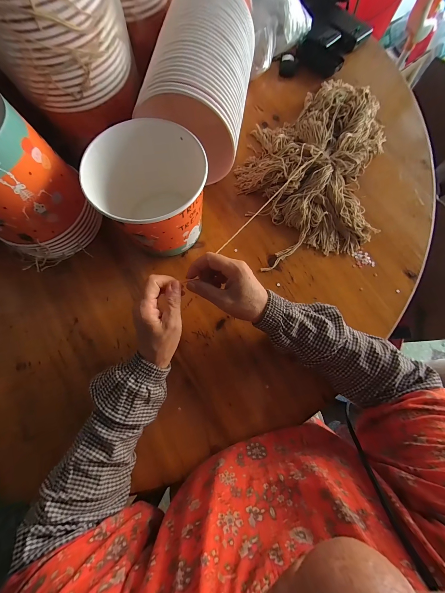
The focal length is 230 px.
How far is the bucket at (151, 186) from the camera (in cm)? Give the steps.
Opposite edges: (152, 118), (152, 253)
Physical span ≈ 21.3 cm
Apparent span = 253 - 118 = 135 px
Distance = focal length · physical span / apparent span = 230 · 21.3 / 135 = 36.3 cm
